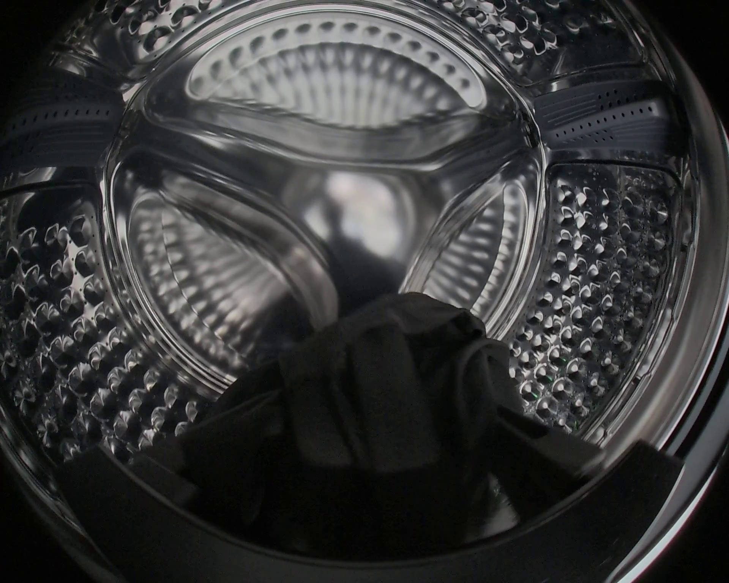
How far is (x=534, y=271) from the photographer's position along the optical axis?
22.2cm

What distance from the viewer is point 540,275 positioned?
215mm

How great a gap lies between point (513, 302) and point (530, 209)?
13.2 centimetres

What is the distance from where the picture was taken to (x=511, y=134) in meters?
0.146

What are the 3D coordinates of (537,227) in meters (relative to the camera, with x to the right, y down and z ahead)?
(0.238, -0.087, 0.209)

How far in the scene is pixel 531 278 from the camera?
0.226m

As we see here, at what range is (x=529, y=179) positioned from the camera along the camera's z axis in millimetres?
178

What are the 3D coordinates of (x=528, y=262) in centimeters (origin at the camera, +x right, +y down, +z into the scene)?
(23.4, -4.0, 22.9)

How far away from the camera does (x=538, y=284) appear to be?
0.712 ft

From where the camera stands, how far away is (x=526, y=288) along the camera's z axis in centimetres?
23.2

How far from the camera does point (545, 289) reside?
207mm

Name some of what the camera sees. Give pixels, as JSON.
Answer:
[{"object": "dark garment", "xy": [379, 394]}, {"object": "drum", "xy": [608, 266]}]
